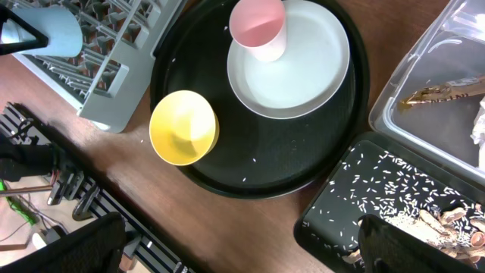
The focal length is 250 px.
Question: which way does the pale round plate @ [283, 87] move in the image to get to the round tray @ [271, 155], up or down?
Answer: down

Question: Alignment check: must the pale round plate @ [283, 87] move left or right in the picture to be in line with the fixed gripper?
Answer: left

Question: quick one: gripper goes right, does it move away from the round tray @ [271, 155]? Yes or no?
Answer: no

